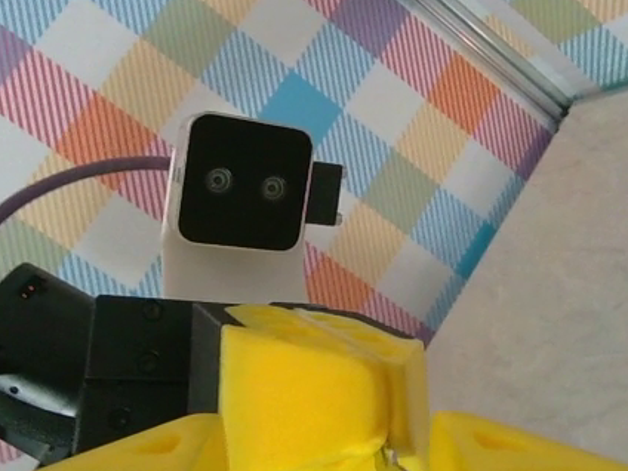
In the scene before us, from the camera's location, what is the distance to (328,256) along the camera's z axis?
2.554 ft

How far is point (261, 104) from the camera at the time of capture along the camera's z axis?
0.754 m

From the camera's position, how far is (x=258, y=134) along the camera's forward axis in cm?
18.4

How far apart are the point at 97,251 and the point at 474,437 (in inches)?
26.89

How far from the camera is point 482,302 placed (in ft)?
2.258

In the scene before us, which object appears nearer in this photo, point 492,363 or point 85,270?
point 492,363

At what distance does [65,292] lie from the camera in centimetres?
23.8

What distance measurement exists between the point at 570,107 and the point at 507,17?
0.576 feet

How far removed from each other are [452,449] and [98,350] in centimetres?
11.4

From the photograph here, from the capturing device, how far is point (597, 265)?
1.822ft

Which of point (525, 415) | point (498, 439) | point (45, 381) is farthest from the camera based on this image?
point (525, 415)

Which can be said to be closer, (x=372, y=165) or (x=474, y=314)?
(x=474, y=314)

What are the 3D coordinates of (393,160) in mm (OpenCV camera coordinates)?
(110, -104, 803)

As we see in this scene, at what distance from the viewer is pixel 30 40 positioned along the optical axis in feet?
2.239

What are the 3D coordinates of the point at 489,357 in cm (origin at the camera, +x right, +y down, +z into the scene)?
(18.5, 12.9, 61.4)

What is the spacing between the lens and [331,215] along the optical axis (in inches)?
8.05

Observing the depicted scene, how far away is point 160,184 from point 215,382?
2.055 ft

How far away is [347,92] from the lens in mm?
786

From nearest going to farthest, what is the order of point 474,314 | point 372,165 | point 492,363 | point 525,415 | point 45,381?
point 45,381 → point 525,415 → point 492,363 → point 474,314 → point 372,165

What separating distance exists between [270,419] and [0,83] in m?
0.699

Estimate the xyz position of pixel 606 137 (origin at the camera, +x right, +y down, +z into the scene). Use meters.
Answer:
(0.343, -0.116, 0.675)

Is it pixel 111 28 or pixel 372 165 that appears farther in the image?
pixel 372 165

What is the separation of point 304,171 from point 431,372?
0.554 m
